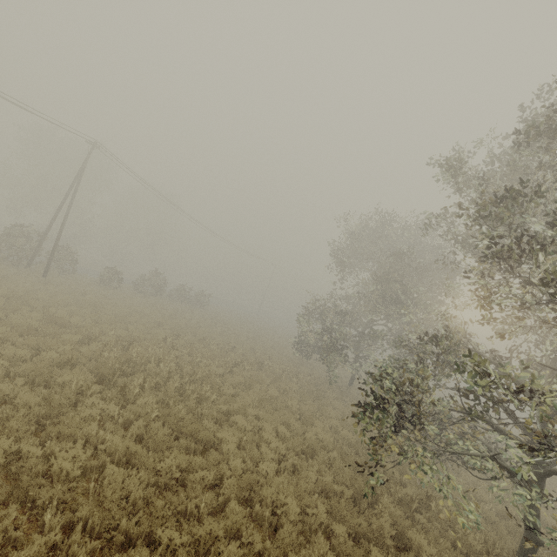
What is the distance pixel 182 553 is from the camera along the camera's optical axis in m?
4.58

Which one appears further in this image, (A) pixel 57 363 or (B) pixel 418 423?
(A) pixel 57 363

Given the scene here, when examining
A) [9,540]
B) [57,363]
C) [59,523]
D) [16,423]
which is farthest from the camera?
[57,363]

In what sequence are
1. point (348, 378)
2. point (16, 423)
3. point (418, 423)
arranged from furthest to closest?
point (348, 378)
point (418, 423)
point (16, 423)

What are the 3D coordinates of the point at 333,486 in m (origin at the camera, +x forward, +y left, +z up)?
(8.10, -1.61, -6.06)

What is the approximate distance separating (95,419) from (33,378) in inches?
106

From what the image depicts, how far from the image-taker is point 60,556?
4.29 meters

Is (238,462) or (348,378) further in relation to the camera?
(348,378)

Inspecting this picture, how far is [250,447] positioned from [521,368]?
24.8 feet

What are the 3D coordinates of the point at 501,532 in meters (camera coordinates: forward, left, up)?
(8.82, -7.07, -8.03)

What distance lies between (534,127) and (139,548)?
11.5 meters

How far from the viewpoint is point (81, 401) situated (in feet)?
26.9

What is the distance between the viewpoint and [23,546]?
436 cm

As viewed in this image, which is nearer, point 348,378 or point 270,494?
point 270,494

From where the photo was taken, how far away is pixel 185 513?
231 inches

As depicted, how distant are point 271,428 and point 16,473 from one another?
6.81 meters

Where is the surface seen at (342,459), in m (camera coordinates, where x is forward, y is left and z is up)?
(9.81, -2.25, -6.36)

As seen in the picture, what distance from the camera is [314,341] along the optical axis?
24.8 metres

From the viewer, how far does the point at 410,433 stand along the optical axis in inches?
315

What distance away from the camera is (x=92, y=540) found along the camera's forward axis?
14.7 feet

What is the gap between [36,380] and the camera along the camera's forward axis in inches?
323

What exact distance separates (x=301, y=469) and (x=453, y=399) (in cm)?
495
